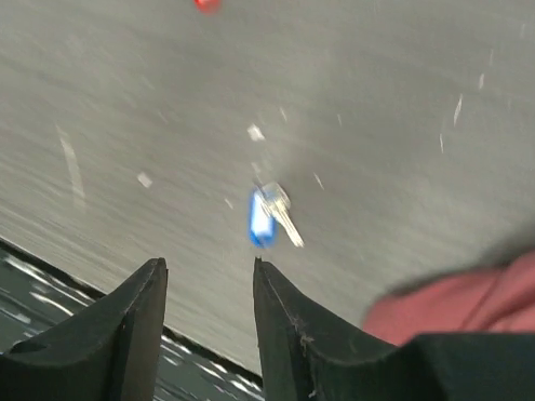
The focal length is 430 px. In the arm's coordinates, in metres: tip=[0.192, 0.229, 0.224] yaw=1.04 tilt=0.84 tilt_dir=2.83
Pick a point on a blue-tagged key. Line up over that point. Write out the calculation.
Blue-tagged key: at (262, 224)
Going straight down, the gripper lands at: (273, 224)
Error right in the image ≈ -0.009 m
Error up in the image ≈ 0.000 m
Image right, in the arm's axes = (cos(yaw), sin(yaw)) = (cos(1.04), sin(1.04)) = (0.506, 0.862)
Image up, in the arm's axes = (-sin(yaw), cos(yaw)) = (-0.862, 0.506)
Move = error right × image right + error up × image up = -0.009 × (0.506, 0.862) + 0.000 × (-0.862, 0.506) = (-0.005, -0.008) m
New position = tip + move = (0.192, 0.229) + (-0.005, -0.008) = (0.187, 0.221) m
Distance to move = √((-0.005)² + (-0.008)²) = 0.009 m
Lined up before the move (within 0.02 m)? 0.009 < 0.02, so yes
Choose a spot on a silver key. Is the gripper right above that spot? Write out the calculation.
Silver key: at (277, 202)
Going straight down, the gripper lands at: (273, 224)
Error right in the image ≈ 0.003 m
Error up in the image ≈ 0.018 m
Image right, in the arm's axes = (cos(yaw), sin(yaw)) = (cos(1.04), sin(1.04)) = (0.506, 0.862)
Image up, in the arm's axes = (-sin(yaw), cos(yaw)) = (-0.862, 0.506)
Move = error right × image right + error up × image up = 0.003 × (0.506, 0.862) + 0.018 × (-0.862, 0.506) = (-0.014, 0.012) m
New position = tip + move = (0.192, 0.229) + (-0.014, 0.012) = (0.178, 0.241) m
Distance to move = √((-0.014)² + 0.012²) = 0.018 m
Lined up (within 0.02 m)? 0.018 < 0.02, so yes
